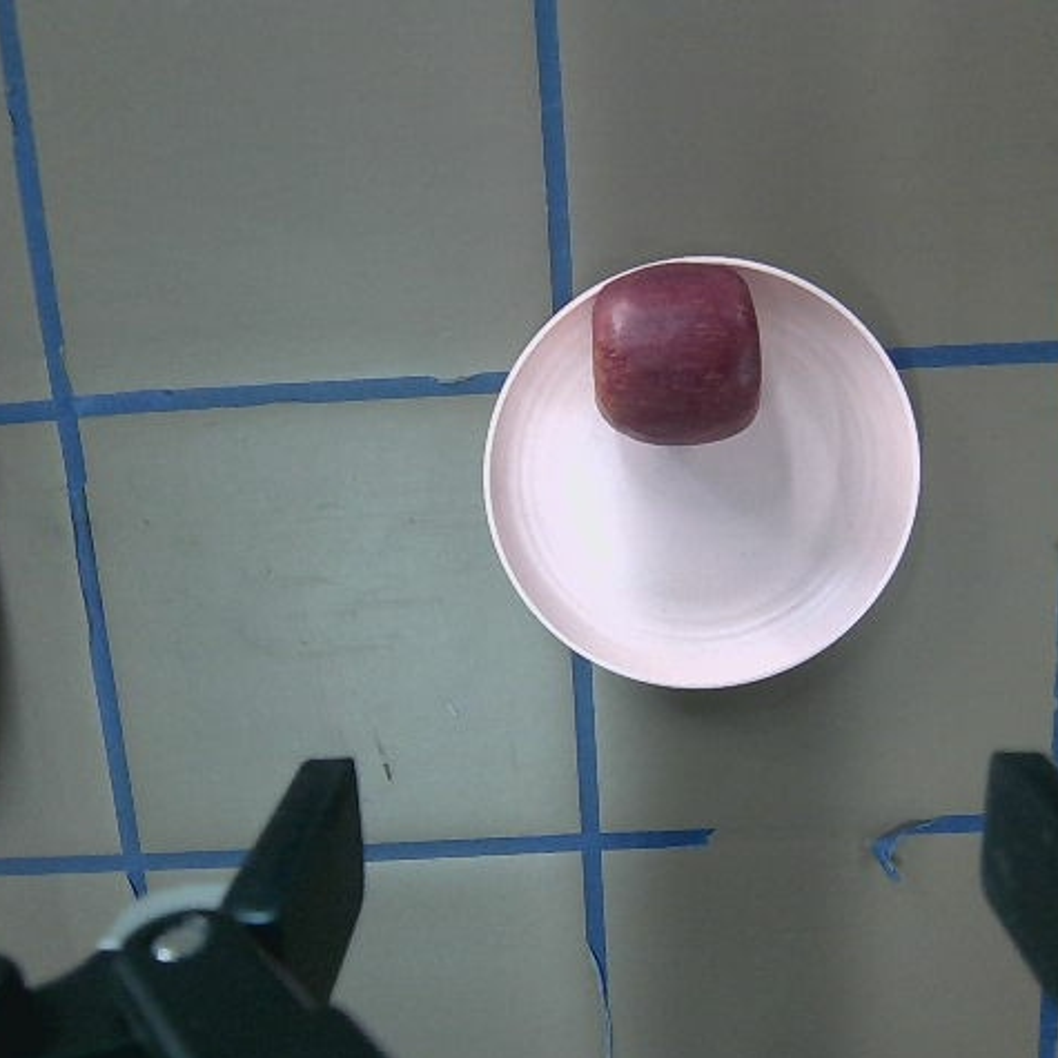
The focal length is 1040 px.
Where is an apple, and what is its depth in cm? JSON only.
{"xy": [673, 324], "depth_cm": 40.4}
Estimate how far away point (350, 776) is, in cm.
14.1
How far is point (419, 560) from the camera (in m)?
0.507
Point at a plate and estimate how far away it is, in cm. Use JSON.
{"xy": [693, 566], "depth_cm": 49.9}
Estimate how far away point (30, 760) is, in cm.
52.9
